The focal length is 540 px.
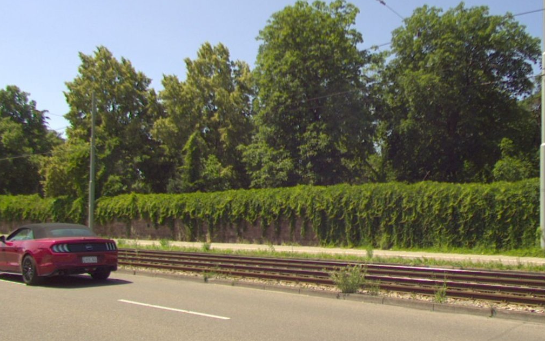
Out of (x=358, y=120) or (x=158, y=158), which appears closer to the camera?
(x=358, y=120)

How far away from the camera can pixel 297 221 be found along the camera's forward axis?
27401 mm

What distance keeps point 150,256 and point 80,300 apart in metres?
2.06

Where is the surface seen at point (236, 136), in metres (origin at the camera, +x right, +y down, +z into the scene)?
(-2.69, -2.47, 41.68)

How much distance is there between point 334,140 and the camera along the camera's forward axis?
2926 cm

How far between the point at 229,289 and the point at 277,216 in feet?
53.4

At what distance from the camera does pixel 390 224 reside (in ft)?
77.0

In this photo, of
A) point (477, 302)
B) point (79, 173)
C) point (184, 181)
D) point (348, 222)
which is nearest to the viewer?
point (477, 302)

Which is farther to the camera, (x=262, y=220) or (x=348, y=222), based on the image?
(x=262, y=220)

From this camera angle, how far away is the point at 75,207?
4200 centimetres

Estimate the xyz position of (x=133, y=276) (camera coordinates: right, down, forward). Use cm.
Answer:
(-300, 224, 1171)

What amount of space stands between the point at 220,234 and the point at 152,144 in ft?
57.4

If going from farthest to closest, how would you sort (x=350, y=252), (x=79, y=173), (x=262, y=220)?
(x=79, y=173), (x=262, y=220), (x=350, y=252)

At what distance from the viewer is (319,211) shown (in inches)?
1027

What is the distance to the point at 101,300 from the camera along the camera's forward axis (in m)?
10.0

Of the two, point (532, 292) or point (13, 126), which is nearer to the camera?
point (532, 292)

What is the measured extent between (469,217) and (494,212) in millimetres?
1016

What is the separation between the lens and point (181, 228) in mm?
33562

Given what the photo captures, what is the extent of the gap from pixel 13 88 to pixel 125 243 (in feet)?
227

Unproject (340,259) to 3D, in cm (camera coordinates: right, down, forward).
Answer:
(247, 313, 1924)

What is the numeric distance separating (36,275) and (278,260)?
9.37 m

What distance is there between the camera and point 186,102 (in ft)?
142

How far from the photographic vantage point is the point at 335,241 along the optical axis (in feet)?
83.7
